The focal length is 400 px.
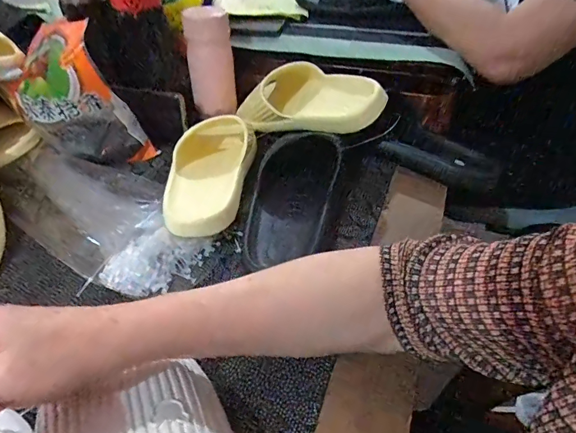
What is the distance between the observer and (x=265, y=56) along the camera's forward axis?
24.23 inches

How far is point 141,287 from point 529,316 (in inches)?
12.77

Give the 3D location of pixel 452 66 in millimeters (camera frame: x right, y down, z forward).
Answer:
(220, -200, 539)

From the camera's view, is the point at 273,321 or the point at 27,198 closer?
the point at 273,321

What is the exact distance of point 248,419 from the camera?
12.02 inches

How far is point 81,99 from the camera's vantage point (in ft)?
1.575

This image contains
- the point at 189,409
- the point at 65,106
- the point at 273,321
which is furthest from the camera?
the point at 65,106

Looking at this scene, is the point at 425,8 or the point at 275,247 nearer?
the point at 275,247

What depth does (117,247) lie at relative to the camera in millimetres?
414

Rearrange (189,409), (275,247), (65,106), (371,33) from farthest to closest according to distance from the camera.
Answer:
1. (371,33)
2. (65,106)
3. (275,247)
4. (189,409)

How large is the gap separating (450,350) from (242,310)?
0.151 m

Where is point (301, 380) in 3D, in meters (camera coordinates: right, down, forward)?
(0.011, 0.133, 0.326)

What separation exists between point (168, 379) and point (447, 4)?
0.634 meters

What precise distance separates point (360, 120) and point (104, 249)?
0.317m

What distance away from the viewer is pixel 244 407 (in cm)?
31.2

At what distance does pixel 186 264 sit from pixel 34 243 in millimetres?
180

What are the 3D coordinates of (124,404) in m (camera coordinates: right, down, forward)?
(-0.106, 0.122, 0.262)

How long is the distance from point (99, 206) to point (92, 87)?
0.139 metres

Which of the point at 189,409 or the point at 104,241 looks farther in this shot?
the point at 104,241

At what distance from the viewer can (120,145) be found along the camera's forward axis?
21.53 inches

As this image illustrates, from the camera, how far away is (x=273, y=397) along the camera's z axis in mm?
319

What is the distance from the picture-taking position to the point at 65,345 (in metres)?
0.234

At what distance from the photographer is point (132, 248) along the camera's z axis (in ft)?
1.313
